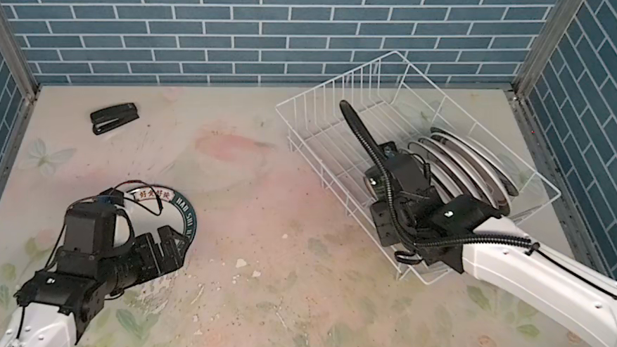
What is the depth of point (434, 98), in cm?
109.8
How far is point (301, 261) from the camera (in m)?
0.955
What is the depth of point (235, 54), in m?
1.209
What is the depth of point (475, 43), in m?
1.180
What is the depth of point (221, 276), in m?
0.933
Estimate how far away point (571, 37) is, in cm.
110.2
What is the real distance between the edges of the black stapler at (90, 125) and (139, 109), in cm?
11.0
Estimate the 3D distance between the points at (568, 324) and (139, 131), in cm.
87.3
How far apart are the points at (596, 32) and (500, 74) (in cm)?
26.3
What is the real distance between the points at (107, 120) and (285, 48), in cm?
43.2
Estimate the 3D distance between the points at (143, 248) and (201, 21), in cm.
56.6
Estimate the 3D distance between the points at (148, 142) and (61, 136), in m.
0.192
